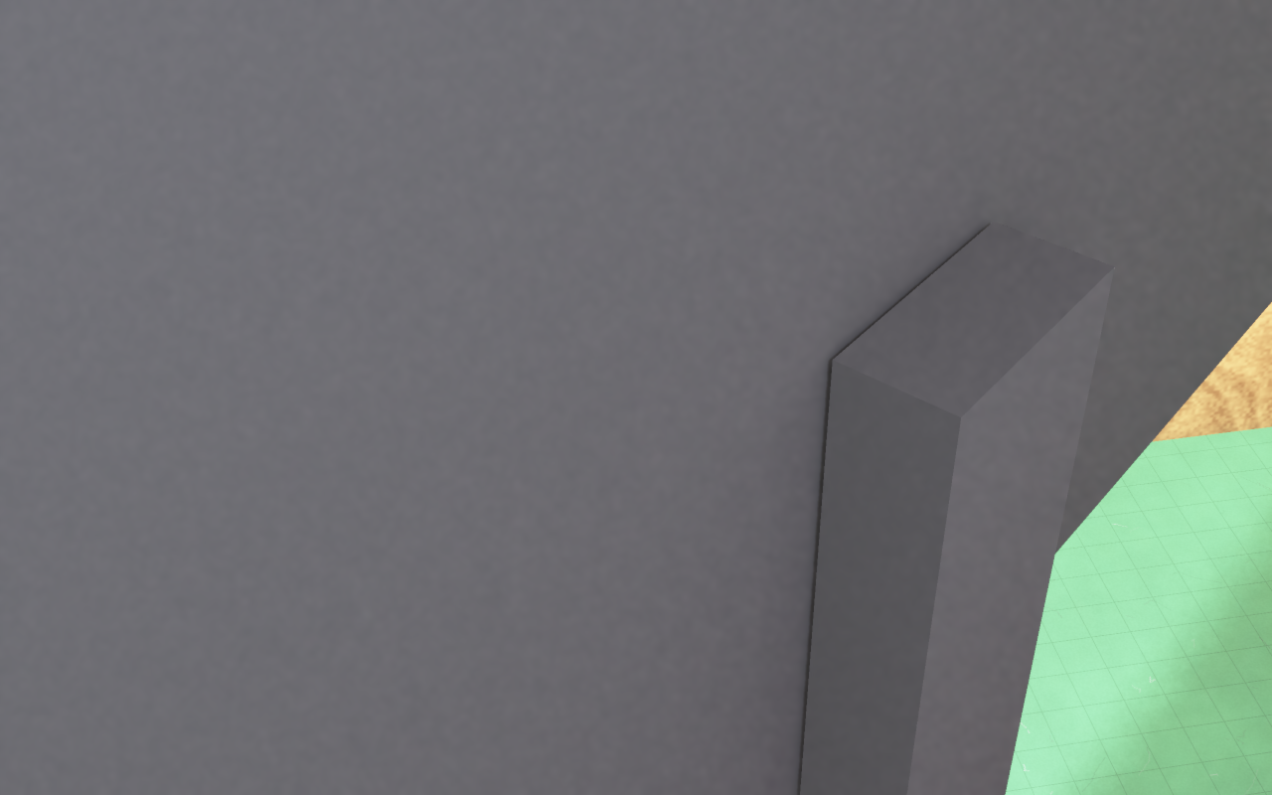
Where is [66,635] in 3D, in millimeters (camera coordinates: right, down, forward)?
(-56, 24, 156)

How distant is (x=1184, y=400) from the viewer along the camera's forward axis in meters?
0.48

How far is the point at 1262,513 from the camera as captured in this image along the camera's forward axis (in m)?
0.64

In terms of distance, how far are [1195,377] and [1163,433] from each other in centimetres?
37.8

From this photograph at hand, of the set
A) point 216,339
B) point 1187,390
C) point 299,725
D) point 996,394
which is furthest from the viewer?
point 1187,390

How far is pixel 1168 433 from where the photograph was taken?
2.774ft

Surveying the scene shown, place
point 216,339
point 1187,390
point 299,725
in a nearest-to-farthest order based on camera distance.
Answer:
point 216,339
point 299,725
point 1187,390

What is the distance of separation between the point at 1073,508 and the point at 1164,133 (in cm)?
11.4

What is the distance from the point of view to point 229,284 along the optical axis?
15.4cm

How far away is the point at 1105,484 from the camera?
45.0 centimetres

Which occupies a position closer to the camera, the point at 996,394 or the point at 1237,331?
the point at 996,394

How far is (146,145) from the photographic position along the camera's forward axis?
0.460 feet

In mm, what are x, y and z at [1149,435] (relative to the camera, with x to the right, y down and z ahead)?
(153, 11, 468)

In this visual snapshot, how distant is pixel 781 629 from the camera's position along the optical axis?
0.30 m

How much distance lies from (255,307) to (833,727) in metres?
0.20

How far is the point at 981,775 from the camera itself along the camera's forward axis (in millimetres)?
360

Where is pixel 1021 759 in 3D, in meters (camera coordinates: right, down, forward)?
(0.134, 0.126, 0.547)

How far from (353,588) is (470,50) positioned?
0.217 ft

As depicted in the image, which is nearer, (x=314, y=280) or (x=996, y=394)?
(x=314, y=280)

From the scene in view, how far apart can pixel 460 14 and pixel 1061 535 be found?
1.023ft

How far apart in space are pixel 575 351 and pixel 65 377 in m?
0.08

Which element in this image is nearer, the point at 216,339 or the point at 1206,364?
the point at 216,339

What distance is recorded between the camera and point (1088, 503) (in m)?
0.44
